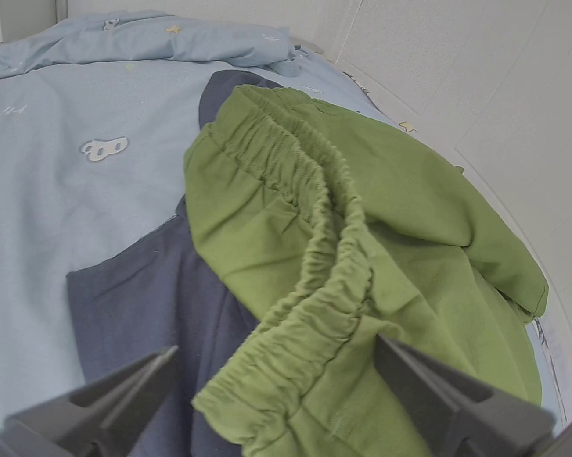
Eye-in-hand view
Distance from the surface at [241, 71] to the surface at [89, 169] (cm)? 28.3 cm
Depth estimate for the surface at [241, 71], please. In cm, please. 32.2 cm
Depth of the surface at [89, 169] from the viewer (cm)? 15.2 cm
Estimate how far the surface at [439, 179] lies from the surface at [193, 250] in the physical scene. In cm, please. 17.3 cm
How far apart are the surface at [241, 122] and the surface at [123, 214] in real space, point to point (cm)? 10.6 cm
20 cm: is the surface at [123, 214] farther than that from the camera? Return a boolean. false
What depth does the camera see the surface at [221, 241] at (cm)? 12.5 cm
